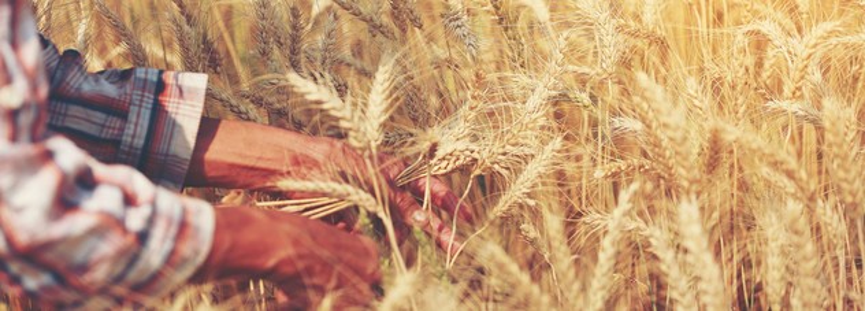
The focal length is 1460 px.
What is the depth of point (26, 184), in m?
1.209
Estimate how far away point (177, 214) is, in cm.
127.4
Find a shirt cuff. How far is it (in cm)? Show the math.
Pixel: (163, 123)
Edges: (153, 181), (171, 71)
Apparent size = √((171 - 153)² + (181 - 71)²) = 111 px
Actual size ≈ 11.5 cm
Distance from the camera = focal length · actual size / apparent size = 1460 · 11.5 / 111 = 151.3 cm
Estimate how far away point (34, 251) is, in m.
1.220
